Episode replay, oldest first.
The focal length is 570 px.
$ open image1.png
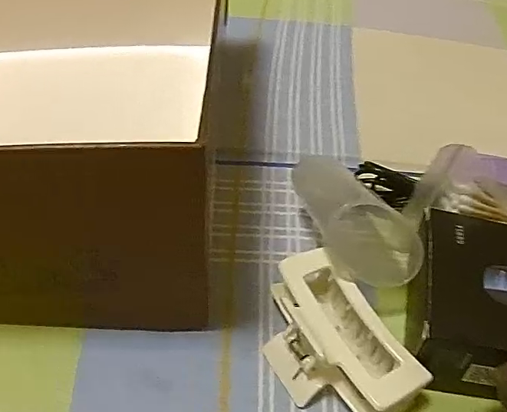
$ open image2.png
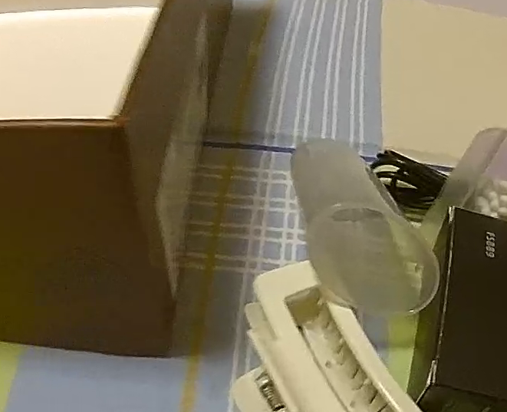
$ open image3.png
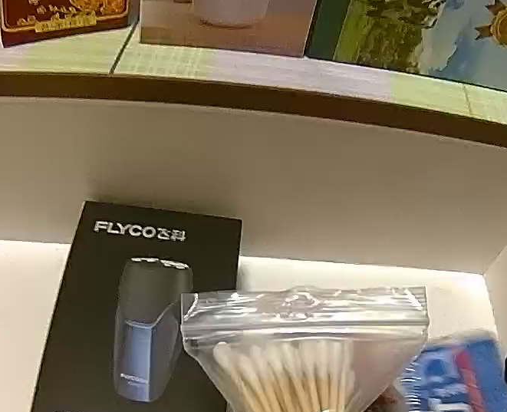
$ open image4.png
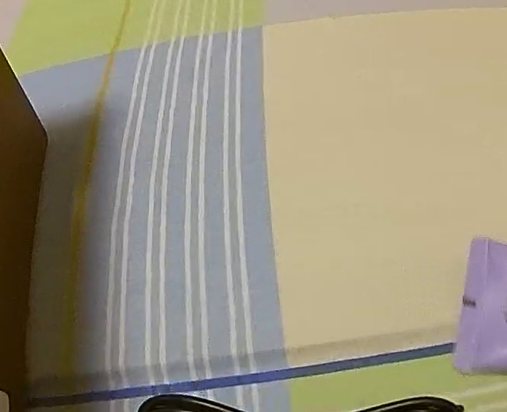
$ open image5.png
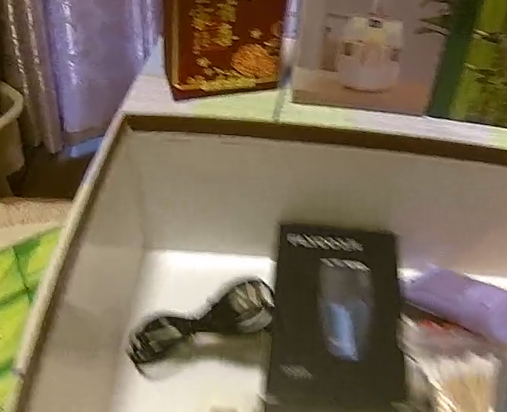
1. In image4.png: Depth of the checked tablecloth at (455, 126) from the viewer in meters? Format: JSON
{"result_m": 0.220}
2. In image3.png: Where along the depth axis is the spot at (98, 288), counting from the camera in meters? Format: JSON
{"result_m": 0.240}
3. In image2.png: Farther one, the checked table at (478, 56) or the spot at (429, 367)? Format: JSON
{"result": "checked table at (478, 56)"}
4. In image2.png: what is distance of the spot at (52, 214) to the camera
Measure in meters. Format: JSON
{"result_m": 0.144}
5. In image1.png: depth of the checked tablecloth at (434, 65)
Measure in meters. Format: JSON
{"result_m": 0.435}
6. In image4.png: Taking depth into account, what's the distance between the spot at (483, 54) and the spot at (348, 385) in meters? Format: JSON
{"result_m": 0.168}
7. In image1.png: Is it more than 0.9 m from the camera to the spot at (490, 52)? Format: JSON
{"result": false}
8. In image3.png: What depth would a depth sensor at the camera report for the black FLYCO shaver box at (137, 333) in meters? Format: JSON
{"result_m": 0.228}
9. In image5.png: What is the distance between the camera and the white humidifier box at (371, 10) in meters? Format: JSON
{"result_m": 0.472}
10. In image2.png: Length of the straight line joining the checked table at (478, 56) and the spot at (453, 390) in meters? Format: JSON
{"result_m": 0.259}
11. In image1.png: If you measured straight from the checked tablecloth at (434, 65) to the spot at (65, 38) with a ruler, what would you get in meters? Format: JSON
{"result_m": 0.288}
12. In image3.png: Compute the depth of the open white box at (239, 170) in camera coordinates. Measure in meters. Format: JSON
{"result_m": 0.263}
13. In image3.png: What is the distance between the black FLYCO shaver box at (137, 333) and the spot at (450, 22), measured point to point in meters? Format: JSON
{"result_m": 0.348}
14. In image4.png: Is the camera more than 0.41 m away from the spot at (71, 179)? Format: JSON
{"result": false}
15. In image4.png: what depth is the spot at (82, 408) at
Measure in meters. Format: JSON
{"result_m": 0.173}
